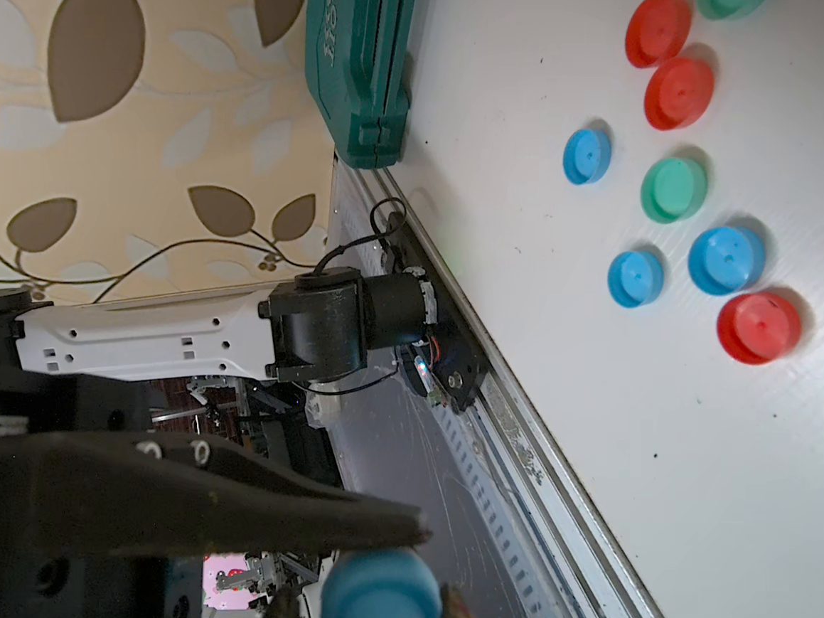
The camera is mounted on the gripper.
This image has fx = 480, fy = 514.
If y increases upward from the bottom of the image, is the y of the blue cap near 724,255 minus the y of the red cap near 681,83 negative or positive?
negative

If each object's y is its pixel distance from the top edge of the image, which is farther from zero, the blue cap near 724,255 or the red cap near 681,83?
the blue cap

